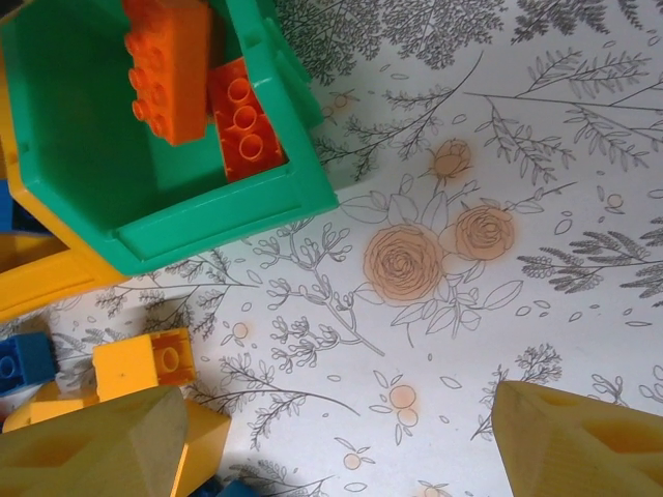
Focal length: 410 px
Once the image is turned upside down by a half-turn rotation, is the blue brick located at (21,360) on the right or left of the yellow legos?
Right
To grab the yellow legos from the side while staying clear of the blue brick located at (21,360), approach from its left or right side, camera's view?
Right
